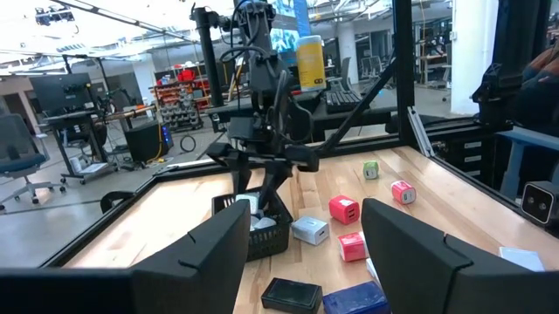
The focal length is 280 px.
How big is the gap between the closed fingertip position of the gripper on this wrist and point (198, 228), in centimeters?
4.6

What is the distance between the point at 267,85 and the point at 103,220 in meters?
0.450

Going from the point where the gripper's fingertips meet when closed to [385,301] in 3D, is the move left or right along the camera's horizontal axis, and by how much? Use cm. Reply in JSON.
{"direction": "right", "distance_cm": 9.5}

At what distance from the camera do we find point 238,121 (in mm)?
438

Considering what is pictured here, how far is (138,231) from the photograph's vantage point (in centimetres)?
54.5

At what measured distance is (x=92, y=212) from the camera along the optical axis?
8.226 feet

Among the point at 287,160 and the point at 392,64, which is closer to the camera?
the point at 287,160

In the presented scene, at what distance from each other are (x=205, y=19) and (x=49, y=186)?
3.309 meters

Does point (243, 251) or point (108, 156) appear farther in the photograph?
point (108, 156)

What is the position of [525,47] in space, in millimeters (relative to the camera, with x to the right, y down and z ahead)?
(611, -282, 702)

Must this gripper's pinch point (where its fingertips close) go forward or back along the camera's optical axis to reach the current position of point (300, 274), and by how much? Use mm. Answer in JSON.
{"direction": "forward", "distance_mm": 255}

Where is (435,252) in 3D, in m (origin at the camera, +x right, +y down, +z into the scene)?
(0.035, 0.021, 0.065)

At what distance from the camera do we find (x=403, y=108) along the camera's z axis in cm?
72.3

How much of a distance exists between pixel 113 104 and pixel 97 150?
0.916 m

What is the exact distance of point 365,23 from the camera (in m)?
4.066

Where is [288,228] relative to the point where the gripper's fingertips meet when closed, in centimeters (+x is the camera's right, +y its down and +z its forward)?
(-0.1, 7.7, 28.8)

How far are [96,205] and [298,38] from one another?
2.548 metres

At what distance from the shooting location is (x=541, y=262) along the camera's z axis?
0.318 meters

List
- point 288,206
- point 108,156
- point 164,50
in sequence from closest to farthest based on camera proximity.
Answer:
point 288,206, point 108,156, point 164,50

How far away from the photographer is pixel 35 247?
2.055m

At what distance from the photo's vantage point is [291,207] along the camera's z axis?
0.540 m

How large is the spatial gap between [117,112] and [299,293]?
4.416 m

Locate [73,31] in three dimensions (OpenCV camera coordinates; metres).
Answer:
(-3.078, -1.894, 4.135)

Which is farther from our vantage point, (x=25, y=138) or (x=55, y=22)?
(x=55, y=22)

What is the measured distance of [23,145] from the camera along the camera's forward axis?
2.759 m

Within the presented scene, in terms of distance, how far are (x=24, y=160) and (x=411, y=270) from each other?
365.9 cm

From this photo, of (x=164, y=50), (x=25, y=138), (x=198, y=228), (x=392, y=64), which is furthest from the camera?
(x=164, y=50)
